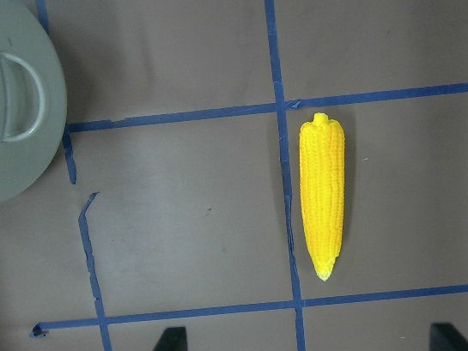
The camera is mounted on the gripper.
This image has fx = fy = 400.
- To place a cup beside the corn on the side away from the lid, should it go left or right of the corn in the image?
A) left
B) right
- B
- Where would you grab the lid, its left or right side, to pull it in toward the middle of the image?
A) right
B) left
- A
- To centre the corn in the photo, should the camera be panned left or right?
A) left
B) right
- B
